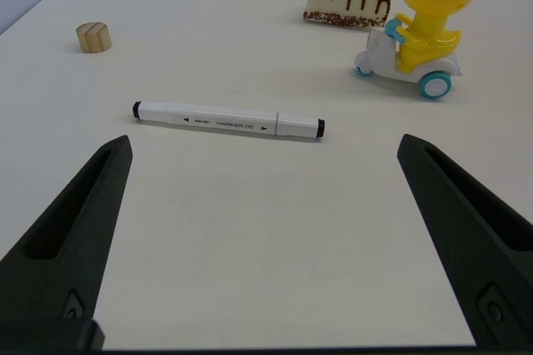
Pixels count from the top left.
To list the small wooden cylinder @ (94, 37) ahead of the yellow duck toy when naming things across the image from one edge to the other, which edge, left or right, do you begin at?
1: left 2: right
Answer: 1
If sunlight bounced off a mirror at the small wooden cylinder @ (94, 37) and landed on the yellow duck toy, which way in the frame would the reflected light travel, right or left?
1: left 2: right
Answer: 2
